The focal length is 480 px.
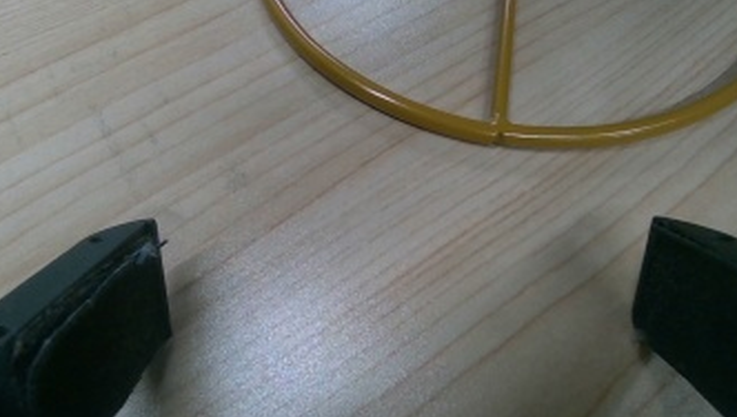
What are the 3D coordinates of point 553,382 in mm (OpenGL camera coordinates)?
(37, -35, -99)

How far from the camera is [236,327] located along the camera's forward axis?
3.98 inches

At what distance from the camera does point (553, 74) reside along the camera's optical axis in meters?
0.130

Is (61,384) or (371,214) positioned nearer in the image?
(61,384)

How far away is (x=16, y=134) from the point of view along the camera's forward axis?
4.69 inches

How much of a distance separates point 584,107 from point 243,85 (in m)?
0.089

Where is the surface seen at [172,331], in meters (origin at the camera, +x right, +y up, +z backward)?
(-0.042, -0.026, -0.100)

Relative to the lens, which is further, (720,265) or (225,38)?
(225,38)

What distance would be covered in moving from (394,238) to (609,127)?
6.0cm

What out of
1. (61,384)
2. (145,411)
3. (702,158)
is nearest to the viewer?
(61,384)

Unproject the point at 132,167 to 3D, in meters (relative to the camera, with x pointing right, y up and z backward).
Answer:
(-0.059, 0.010, -0.116)

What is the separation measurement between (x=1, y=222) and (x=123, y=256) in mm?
61

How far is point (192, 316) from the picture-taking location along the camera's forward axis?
102mm

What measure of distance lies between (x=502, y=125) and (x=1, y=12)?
0.488ft

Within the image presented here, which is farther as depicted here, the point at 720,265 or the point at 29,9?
the point at 29,9

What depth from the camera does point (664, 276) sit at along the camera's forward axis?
0.274 feet

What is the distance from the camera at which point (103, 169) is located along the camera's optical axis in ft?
0.379

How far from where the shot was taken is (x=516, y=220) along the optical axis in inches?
4.45

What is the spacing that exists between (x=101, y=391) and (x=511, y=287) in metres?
0.080

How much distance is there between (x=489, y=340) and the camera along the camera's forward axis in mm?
102

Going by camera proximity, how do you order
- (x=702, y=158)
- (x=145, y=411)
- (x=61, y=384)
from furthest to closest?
(x=702, y=158) > (x=145, y=411) > (x=61, y=384)

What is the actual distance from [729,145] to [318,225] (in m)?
0.103

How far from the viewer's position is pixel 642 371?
10.0 cm
